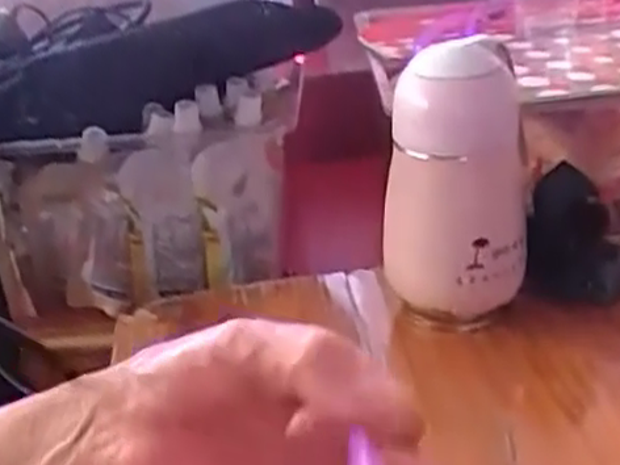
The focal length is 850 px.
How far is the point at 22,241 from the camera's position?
0.598 m

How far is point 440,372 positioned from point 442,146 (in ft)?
0.391

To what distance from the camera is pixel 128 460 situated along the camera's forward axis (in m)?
0.283

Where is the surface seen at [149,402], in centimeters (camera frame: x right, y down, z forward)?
(-5.4, 5.7, 28.2)

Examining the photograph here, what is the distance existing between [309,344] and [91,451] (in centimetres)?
9.1

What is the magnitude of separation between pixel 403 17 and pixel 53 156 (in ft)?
1.234

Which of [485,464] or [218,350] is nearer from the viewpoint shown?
[218,350]

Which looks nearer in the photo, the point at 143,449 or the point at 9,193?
the point at 143,449

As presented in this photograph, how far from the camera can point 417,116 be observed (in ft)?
1.483

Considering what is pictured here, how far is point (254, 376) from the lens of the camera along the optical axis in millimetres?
265

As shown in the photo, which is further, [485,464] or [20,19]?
[20,19]

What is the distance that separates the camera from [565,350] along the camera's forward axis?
45.2 centimetres

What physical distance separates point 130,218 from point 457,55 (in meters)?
0.244

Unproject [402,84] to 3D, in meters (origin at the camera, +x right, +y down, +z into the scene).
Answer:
(0.048, -0.077, 0.447)

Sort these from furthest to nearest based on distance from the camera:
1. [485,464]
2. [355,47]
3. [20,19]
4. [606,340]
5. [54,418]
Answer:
[355,47]
[20,19]
[606,340]
[485,464]
[54,418]

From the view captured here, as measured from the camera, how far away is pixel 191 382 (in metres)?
0.277

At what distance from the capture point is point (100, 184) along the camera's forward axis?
555mm

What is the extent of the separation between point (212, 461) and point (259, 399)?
2.7 centimetres

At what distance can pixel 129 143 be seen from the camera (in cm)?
55.8

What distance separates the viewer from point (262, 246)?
0.571 m

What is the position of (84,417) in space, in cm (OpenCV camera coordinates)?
(-7.9, 6.5, 29.5)

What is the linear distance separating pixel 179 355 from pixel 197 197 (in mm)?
285

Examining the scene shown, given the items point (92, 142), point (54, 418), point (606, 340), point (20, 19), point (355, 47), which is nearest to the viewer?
point (54, 418)
